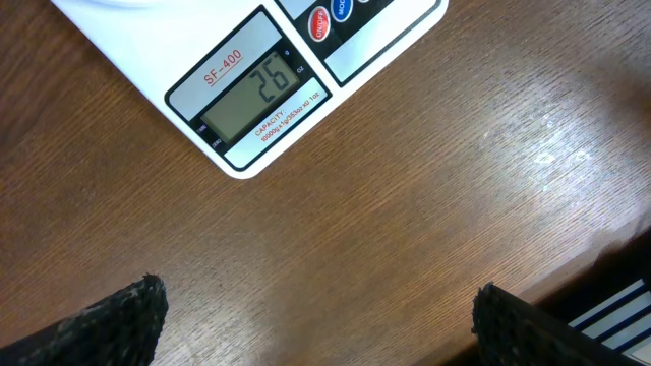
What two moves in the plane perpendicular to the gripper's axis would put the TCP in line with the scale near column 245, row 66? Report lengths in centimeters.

4 centimeters left, 5 centimeters up.

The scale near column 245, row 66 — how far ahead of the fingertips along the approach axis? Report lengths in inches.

4 inches.

